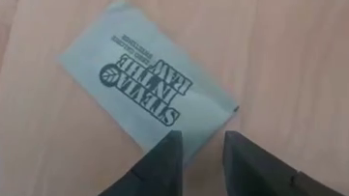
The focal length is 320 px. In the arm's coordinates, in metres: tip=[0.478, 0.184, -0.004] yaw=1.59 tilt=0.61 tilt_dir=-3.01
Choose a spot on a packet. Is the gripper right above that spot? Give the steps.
Packet: pixel (149, 88)
Spot straight below the gripper: (202, 156)
Offset right in the picture ≈ -0.018 m
Offset up in the picture ≈ 0.023 m
Picture right, in the arm's axes = (cos(yaw), sin(yaw)) = (cos(1.59), sin(1.59)) = (-0.019, 1.000)
Picture up, in the arm's axes = (-sin(yaw), cos(yaw)) = (-1.000, -0.019)
Move = offset right · picture right + offset up · picture up = -0.018 · (-0.019, 1.000) + 0.023 · (-1.000, -0.019) = (-0.023, -0.018) m
New position = tip + move = (0.478, 0.184) + (-0.023, -0.018) = (0.455, 0.166) m
Length of the move = √((-0.023)² + (-0.018)²) = 0.029 m
Lined up (within 0.02 m)? 0.029 ≥ 0.02, so no
